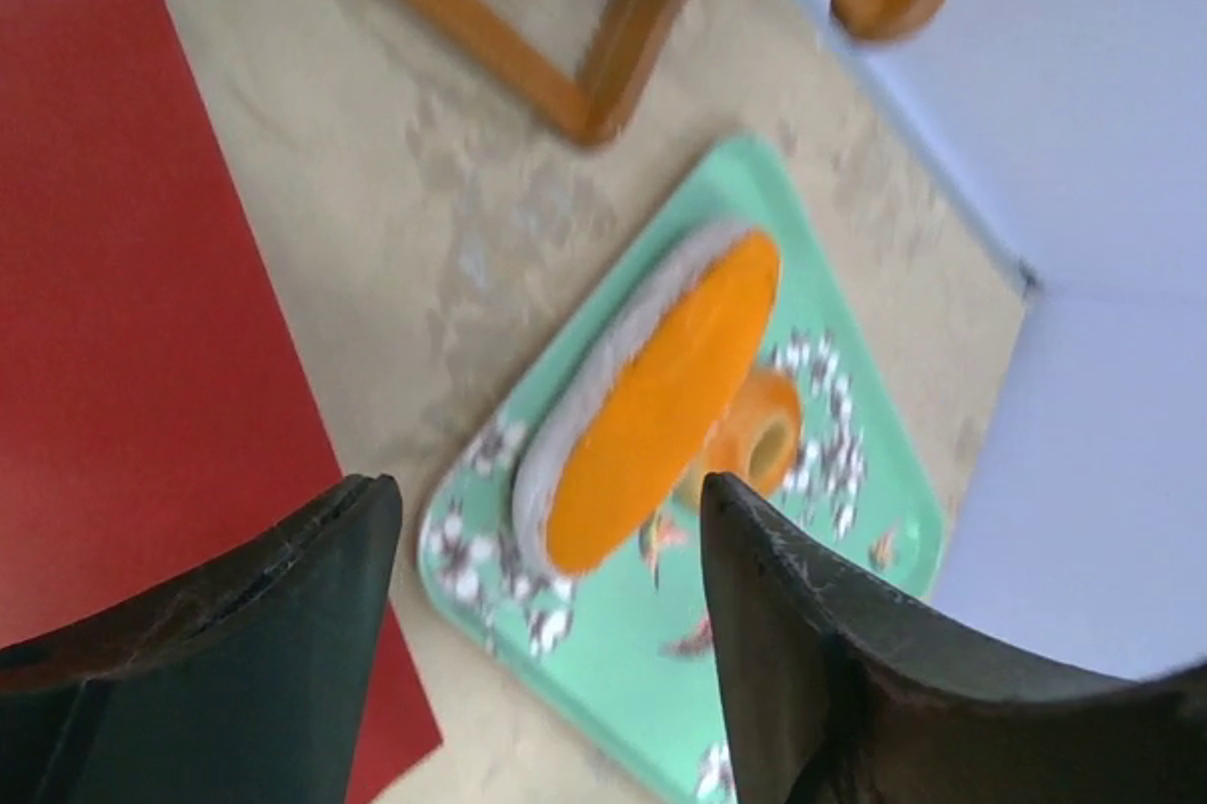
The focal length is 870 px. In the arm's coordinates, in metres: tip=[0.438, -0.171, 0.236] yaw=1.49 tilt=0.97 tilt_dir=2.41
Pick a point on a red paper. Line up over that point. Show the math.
Red paper: at (25, 429)
Going straight down, the gripper lands at: (232, 378)
Gap right in the picture ~ -0.055 m
Gap up in the picture ~ -0.007 m
Picture right, in the arm's axes = (cos(yaw), sin(yaw)) = (cos(1.49), sin(1.49)) = (0.081, 0.997)
Picture up, in the arm's axes = (-sin(yaw), cos(yaw)) = (-0.997, 0.081)
Move = gap right * picture right + gap up * picture up = -0.055 * (0.081, 0.997) + (-0.007) * (-0.997, 0.081) = (0.003, -0.055) m
New position = tip + move = (0.438, -0.171) + (0.003, -0.055) = (0.441, -0.226) m
Distance to move = sqrt(0.003**2 + (-0.055)**2) = 0.055 m
Lined up already (within 0.02 m)? 0.055 >= 0.02, so no
